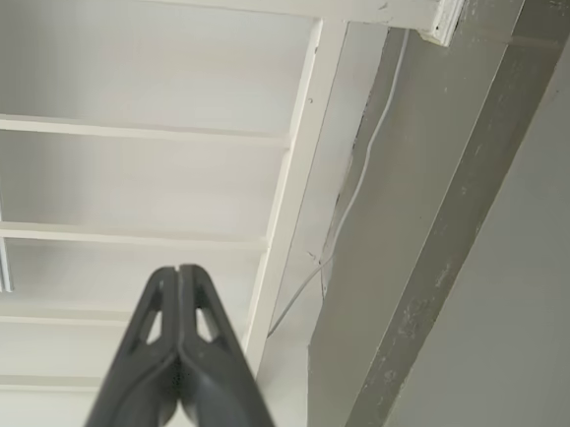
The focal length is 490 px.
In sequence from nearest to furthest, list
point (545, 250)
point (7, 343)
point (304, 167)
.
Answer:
point (545, 250) → point (304, 167) → point (7, 343)

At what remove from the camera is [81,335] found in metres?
0.991

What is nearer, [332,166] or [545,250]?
[545,250]

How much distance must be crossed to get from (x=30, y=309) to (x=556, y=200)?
84.1 cm

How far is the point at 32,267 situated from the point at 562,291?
94.1 centimetres

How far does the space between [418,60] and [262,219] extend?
45.9cm

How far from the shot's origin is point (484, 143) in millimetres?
695

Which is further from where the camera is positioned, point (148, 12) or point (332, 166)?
point (332, 166)

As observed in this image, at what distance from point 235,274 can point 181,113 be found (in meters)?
0.379

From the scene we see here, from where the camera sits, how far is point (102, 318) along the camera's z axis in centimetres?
85.9

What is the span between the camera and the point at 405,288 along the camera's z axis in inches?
31.35

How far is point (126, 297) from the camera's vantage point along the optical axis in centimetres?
104.3

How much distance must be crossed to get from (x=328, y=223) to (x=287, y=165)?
0.344 m

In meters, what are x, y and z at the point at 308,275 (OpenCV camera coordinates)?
(0.051, 0.140, 1.111)

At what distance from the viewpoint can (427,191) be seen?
766 millimetres

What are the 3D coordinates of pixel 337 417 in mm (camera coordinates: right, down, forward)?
(102, 402, 976)

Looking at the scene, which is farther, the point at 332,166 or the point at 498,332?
the point at 332,166

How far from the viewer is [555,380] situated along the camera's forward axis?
623 millimetres

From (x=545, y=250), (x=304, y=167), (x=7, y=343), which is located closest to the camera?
(x=545, y=250)

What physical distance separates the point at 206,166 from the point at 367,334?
461 mm

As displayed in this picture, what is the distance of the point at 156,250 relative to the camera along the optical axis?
1.091 meters

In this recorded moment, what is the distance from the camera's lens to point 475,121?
2.226ft

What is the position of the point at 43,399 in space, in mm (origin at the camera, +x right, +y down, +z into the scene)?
(-517, 411, 949)
